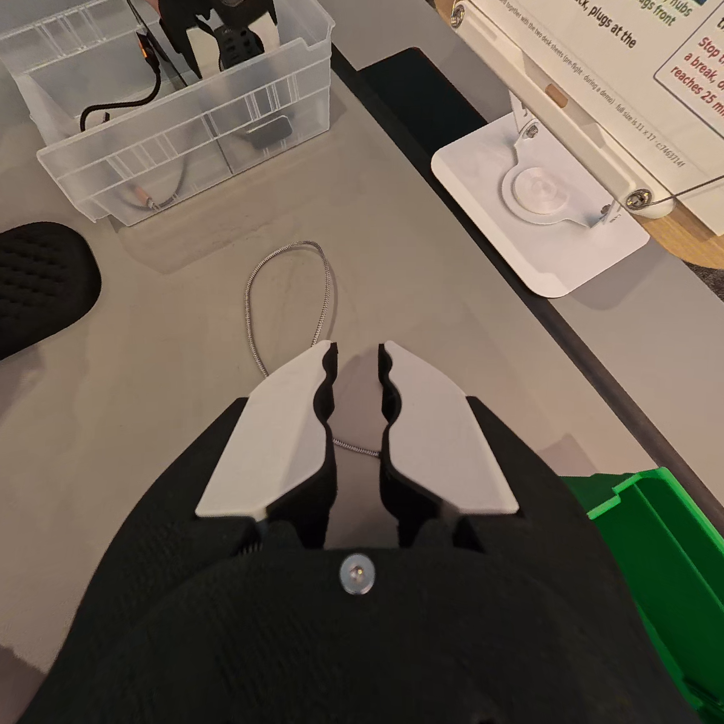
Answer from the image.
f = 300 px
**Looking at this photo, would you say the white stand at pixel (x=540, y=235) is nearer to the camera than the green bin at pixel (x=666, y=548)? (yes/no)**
No

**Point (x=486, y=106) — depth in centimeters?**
About 38.9 cm from the camera.

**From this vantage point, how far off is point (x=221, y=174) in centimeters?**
The depth is 34.8 cm.

